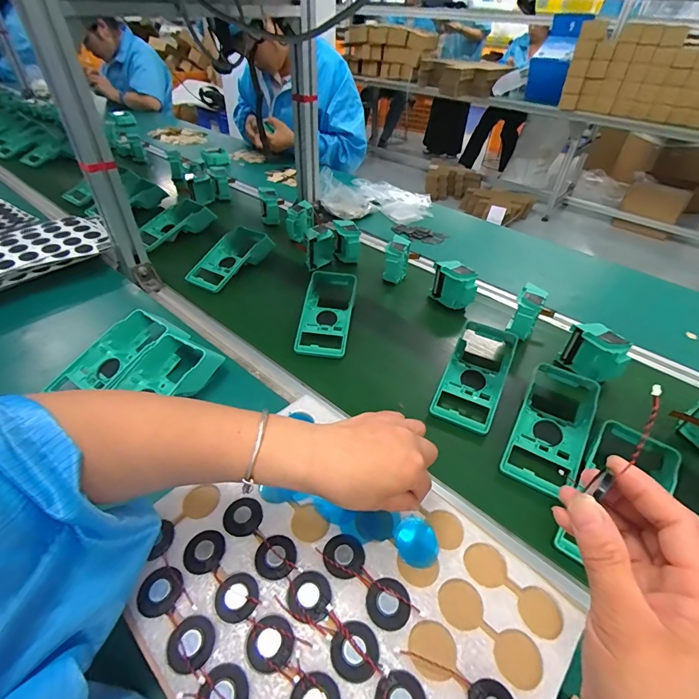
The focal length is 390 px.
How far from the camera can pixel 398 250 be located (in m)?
0.76

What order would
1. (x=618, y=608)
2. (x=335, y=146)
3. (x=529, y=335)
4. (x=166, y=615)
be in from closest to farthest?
1. (x=618, y=608)
2. (x=166, y=615)
3. (x=529, y=335)
4. (x=335, y=146)

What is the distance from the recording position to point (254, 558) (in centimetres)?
32.4

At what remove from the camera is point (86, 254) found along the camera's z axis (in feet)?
2.60

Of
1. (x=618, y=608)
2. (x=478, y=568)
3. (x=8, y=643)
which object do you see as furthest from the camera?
(x=478, y=568)

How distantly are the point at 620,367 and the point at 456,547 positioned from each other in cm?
40.3

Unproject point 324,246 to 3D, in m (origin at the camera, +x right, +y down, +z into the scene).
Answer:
(-0.056, -0.234, 0.881)

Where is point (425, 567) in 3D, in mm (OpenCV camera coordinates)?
(64, 182, 323)

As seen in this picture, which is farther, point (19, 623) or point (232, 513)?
point (232, 513)

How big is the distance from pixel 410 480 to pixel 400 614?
11.0 cm

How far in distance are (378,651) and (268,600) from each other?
9.0 cm

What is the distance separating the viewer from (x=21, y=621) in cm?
21.7

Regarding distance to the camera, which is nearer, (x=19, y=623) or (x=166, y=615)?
(x=19, y=623)

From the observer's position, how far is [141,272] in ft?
2.48

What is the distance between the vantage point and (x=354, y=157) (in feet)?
4.87

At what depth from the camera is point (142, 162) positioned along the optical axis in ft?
4.98

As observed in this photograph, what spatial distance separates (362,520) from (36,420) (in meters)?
0.26

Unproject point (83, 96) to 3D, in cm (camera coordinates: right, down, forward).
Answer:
(-42.7, -40.7, 62.2)

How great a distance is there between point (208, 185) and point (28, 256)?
0.53 m

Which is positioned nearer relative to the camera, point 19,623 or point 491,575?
point 19,623

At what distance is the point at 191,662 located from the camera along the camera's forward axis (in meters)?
0.27

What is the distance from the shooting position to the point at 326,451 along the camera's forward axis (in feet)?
0.87

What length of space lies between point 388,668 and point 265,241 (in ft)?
2.44
